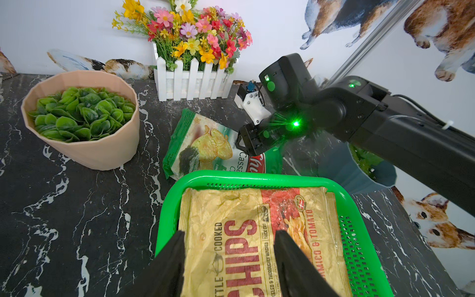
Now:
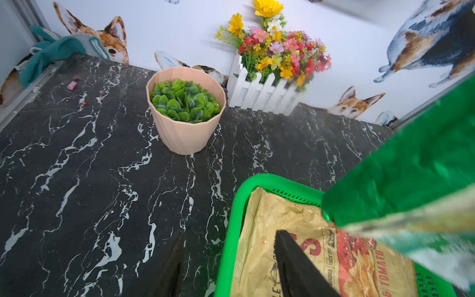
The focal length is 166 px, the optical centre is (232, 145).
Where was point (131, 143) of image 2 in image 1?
[37, 174]
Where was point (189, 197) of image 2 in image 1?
[125, 214]
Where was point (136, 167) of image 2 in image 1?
[49, 200]
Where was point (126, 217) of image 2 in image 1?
[46, 261]
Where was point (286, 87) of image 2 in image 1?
[214, 70]
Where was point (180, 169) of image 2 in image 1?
[108, 187]
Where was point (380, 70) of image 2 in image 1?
[303, 37]
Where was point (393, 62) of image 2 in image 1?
[312, 28]
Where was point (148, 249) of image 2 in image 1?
[81, 285]
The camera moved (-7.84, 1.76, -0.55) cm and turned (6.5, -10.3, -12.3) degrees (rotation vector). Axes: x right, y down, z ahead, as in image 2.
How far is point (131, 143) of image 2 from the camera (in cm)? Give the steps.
In image 1: (37, 174)
Lens distortion: small
Corrected for the turn = (37, 174) rotated by (-6.5, 10.3, 12.3) degrees = (91, 154)
Disparity in x = 91 - 131 = -40 px
Pixels from centre = 91 - 232 = -141 px
Depth = (focal length * move right - pixels from centre * move ahead) / disparity = (166 * (-7.84) - (-141) * (-0.55)) / (-40) = (-1301.44 - 77.55) / (-40) = -1378.99 / (-40) = 34.5 cm
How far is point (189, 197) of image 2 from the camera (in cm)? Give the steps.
In image 1: (125, 214)
Lens distortion: small
Corrected for the turn = (125, 214) rotated by (-6.5, 10.3, 12.3) degrees = (146, 208)
Disparity in x = 146 - 189 = -43 px
Pixels from centre = 146 - 232 = -86 px
Depth = (focal length * move right - pixels from centre * move ahead) / disparity = (166 * (-7.84) - (-86) * (-0.55)) / (-43) = (-1301.44 - 47.3) / (-43) = -1348.74 / (-43) = 31.4 cm
